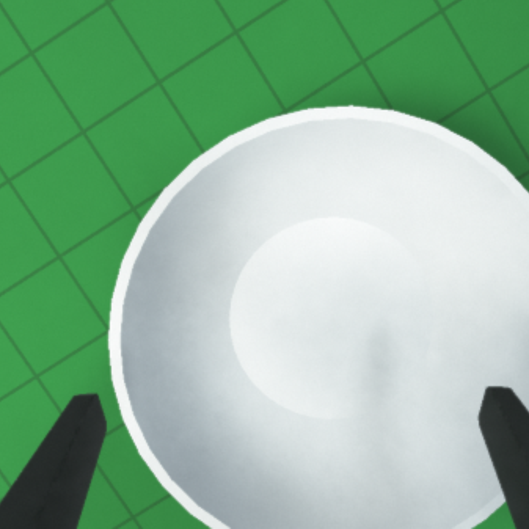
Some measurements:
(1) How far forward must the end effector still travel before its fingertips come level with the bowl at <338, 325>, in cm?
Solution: about 6.0 centimeters
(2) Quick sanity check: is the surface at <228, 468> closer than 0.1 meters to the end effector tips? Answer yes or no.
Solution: yes
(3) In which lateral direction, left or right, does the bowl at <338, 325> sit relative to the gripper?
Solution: right
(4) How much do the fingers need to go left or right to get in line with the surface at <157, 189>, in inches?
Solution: 1.7 inches to the left
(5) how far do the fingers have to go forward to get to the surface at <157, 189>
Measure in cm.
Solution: about 8.4 centimeters
